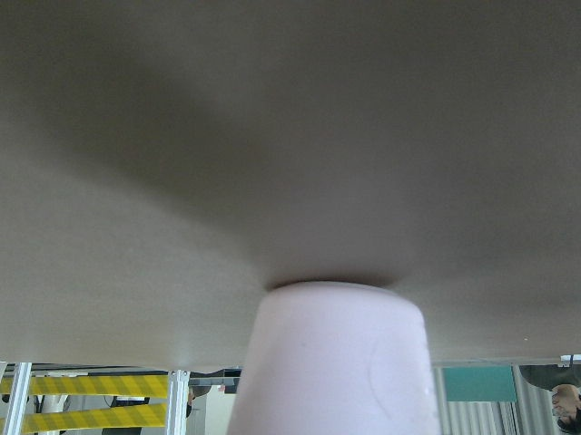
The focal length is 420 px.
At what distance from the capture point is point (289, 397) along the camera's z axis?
3.94 inches

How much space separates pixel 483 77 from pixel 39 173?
0.065 metres

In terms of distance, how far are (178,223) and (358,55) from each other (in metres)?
0.057

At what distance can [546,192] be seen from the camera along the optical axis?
0.075 m

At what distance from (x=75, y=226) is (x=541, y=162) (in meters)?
0.088

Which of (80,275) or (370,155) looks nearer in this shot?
(370,155)

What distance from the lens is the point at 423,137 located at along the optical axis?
5.8 cm

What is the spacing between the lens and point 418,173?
0.068 meters

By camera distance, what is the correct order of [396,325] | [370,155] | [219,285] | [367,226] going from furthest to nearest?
[219,285]
[396,325]
[367,226]
[370,155]

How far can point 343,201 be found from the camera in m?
0.078

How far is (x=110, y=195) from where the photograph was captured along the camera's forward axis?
2.95 inches

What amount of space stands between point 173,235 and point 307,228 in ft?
0.098

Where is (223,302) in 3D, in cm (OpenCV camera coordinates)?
(-2.8, 3.4, 17.4)

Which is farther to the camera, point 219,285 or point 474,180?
point 219,285

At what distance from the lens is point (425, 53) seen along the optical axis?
0.043 metres

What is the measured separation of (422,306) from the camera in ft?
0.615

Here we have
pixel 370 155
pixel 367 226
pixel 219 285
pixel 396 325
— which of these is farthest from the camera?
pixel 219 285

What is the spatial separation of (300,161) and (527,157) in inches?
1.34

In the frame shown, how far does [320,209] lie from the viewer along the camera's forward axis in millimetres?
82

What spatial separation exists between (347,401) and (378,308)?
0.091 feet

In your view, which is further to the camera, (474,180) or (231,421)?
(231,421)

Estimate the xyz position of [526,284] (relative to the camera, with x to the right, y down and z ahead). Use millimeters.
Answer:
(82, 22, 146)

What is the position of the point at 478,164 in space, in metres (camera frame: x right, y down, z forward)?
(0.029, -0.009, 0.065)
